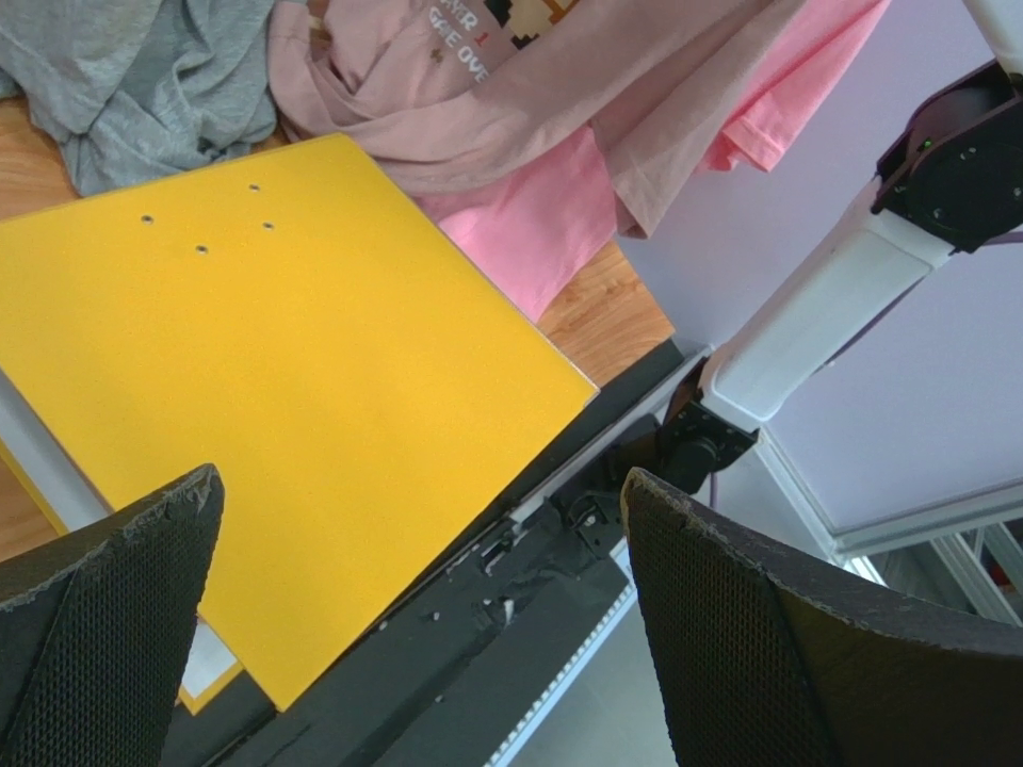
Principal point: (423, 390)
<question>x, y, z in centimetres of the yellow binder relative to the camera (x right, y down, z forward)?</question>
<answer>(-10.9, -4.2, 39.3)</answer>
